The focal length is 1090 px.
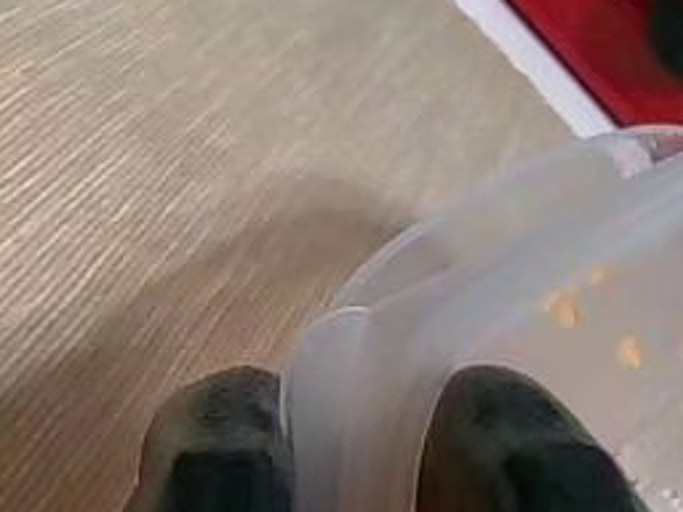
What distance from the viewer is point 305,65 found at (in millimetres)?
270

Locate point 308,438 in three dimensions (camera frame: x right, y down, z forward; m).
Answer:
(-0.003, 0.018, 0.106)

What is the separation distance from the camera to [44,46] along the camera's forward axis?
0.656 ft

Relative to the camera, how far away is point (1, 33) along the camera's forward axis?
0.193 m

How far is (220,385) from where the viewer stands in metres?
0.094

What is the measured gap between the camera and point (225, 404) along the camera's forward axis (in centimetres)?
8.9

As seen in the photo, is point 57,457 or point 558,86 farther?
point 558,86

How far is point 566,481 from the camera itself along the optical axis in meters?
0.075

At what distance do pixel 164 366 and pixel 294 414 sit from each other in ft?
0.225

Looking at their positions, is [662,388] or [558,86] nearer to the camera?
[662,388]

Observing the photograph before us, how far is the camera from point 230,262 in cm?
20.1

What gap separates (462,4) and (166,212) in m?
0.225

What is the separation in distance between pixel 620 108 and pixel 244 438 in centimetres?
37.2

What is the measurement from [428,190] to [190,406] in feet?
0.629

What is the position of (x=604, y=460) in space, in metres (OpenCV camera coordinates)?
(0.019, 0.015, 0.080)

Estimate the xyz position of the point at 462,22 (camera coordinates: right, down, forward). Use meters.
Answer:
(0.040, -0.077, 0.373)

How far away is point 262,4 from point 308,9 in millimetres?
21

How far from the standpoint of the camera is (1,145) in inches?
6.97

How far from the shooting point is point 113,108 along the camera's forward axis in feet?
0.669

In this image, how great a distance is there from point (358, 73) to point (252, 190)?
0.079 meters
